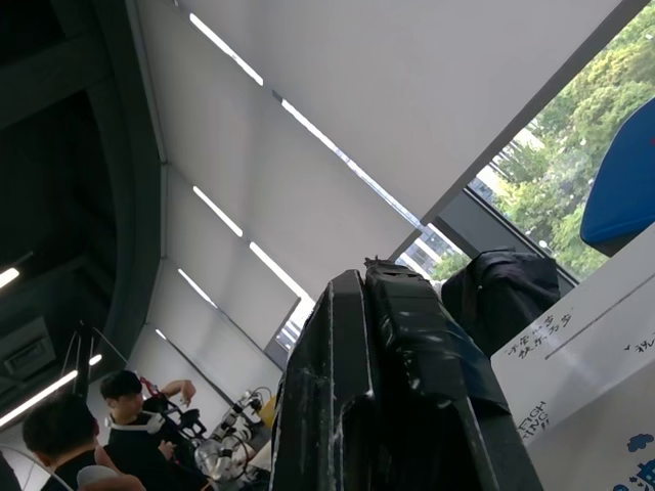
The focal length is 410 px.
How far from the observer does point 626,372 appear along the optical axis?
152mm

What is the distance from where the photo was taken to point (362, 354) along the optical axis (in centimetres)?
6.2

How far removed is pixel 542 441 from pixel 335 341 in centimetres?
16.3

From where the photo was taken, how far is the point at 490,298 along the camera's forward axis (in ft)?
2.756

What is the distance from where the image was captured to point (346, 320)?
0.222 ft

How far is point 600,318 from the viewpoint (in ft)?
0.645

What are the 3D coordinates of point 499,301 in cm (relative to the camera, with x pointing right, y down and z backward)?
(36.6, 11.5, -82.9)

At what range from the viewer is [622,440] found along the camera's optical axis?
0.155 meters

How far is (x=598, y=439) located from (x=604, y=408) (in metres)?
0.014

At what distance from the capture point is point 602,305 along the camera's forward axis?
8.02 inches

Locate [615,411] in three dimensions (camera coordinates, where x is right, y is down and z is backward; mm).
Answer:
(113, 64, -155)

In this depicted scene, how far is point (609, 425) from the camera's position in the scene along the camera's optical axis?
15.6 cm

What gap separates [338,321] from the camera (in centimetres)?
6.7

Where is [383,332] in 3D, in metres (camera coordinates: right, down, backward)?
(0.010, 0.014, -0.067)

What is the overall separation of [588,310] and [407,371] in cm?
20.4
